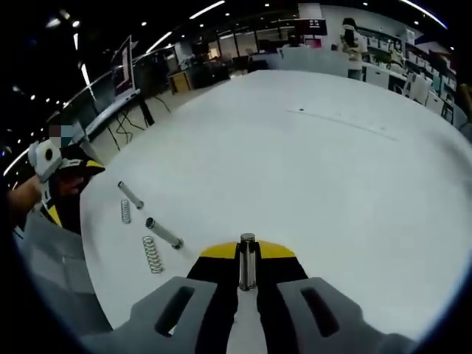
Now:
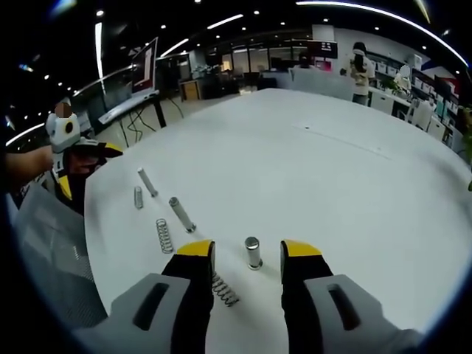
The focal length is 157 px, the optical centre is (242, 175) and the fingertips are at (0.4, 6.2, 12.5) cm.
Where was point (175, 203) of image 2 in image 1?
[152, 224]
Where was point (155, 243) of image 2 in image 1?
[144, 263]
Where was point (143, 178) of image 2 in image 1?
[125, 192]
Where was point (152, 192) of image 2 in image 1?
[137, 204]
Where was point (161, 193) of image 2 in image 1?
[147, 204]
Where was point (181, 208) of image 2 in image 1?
[160, 228]
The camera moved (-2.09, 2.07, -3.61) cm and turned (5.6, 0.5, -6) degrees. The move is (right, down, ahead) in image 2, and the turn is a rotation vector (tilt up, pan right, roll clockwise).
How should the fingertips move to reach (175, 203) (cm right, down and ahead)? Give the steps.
Match in image 1: (152, 224)
Lens distortion: too large to triangulate
Depth by eye ~ 16.0 cm
Right of the camera ~ -7.4 cm
Down from the camera ~ 3.1 cm
Offset = (right, down, depth) - fingertips = (-7.4, 3.1, 16.0) - (0.4, 6.2, 12.5) = (-7.8, -3.1, 3.5) cm
Between the fingers? no
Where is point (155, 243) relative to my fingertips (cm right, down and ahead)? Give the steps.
Match in image 1: (144, 263)
Lens distortion: too large to triangulate
Depth by eye ~ 17.8 cm
Right of the camera ~ -11.9 cm
Down from the camera ~ 9.5 cm
Offset = (right, down, depth) - fingertips = (-11.9, 9.5, 17.8) - (0.4, 6.2, 12.5) = (-12.3, 3.3, 5.3) cm
Between the fingers? no
